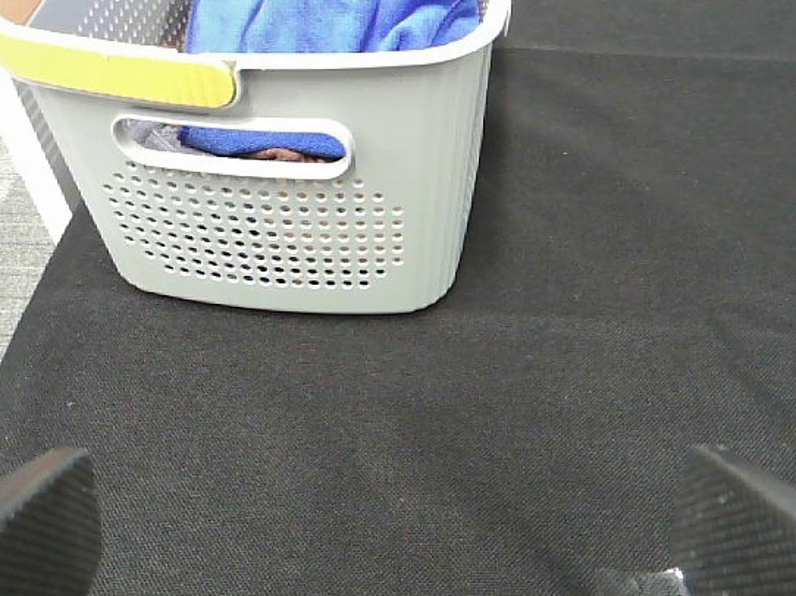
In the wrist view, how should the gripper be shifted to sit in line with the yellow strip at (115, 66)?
0.119 m to the left, 0.058 m up
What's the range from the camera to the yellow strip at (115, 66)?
0.327 m
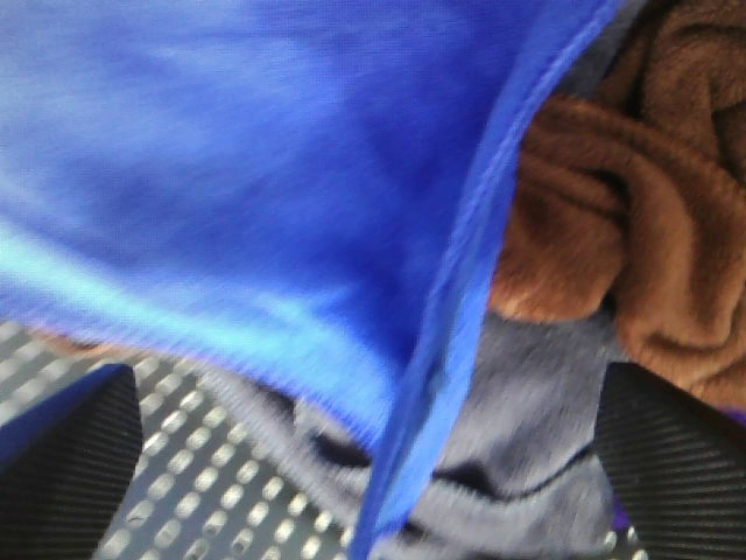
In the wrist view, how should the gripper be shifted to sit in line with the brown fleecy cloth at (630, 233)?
0.065 m to the right, 0.026 m up
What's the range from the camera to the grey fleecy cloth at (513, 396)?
0.161 m
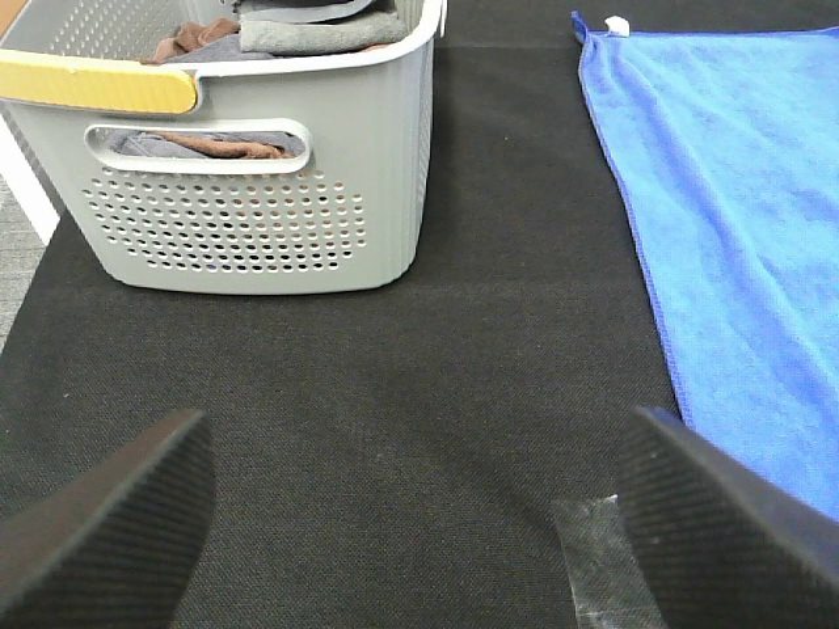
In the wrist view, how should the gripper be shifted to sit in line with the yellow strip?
0.151 m to the left, 0.053 m up
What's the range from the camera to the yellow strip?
0.315 m
